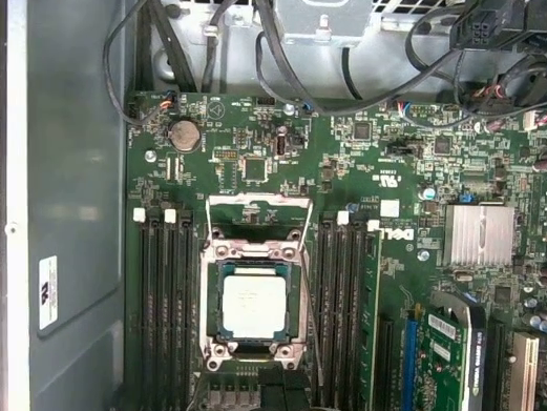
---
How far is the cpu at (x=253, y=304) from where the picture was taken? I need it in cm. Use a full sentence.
The z-distance from the camera to the cpu at (x=253, y=304) is 29.0 cm.
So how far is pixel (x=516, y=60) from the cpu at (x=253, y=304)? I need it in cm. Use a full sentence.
The direct distance between pixel (x=516, y=60) and the cpu at (x=253, y=304) works out to 26.2 cm.
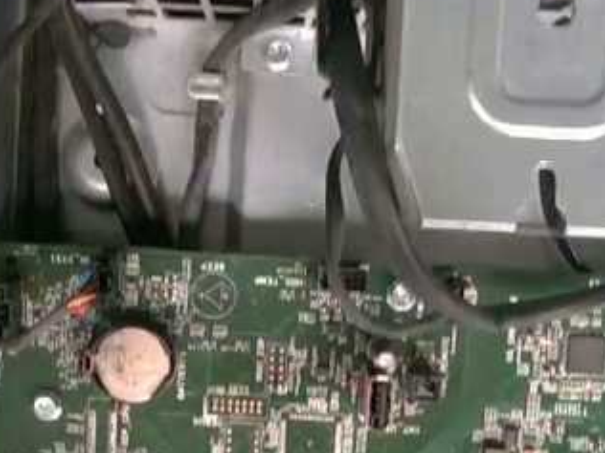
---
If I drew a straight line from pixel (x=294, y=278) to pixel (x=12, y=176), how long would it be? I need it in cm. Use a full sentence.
From pixel (x=294, y=278) to pixel (x=12, y=176) it is 8.7 cm.
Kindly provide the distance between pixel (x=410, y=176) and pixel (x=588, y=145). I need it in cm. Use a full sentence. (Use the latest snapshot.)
Pixel (x=410, y=176) and pixel (x=588, y=145) sit about 3.0 cm from each other.
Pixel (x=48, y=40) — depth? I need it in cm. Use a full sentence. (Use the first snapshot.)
The scene depth at pixel (x=48, y=40) is 17.7 cm.
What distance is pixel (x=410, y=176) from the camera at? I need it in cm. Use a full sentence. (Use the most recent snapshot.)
Relative to the camera, pixel (x=410, y=176) sits at a depth of 12.5 cm.
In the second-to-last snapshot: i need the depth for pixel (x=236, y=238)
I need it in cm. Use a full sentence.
The camera sees pixel (x=236, y=238) at a depth of 29.8 cm.
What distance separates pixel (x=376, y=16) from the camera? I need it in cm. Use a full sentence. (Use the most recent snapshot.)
Pixel (x=376, y=16) sits 14.4 cm from the camera.
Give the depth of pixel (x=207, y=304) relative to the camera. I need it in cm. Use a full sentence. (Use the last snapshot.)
Pixel (x=207, y=304) has a depth from the camera of 20.8 cm.
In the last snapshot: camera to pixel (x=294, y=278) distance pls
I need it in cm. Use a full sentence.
The distance between the lens and pixel (x=294, y=278) is 20.9 cm.
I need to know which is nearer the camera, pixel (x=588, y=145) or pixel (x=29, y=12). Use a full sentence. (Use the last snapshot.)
The nearer to the camera, of pixel (x=588, y=145) and pixel (x=29, y=12), is pixel (x=588, y=145).
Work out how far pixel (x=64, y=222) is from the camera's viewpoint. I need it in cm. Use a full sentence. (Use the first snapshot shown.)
Pixel (x=64, y=222) has a depth from the camera of 19.8 cm.
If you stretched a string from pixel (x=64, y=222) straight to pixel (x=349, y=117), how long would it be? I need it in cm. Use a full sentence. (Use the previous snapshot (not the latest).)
The vector from pixel (x=64, y=222) to pixel (x=349, y=117) has a length of 20.1 cm.
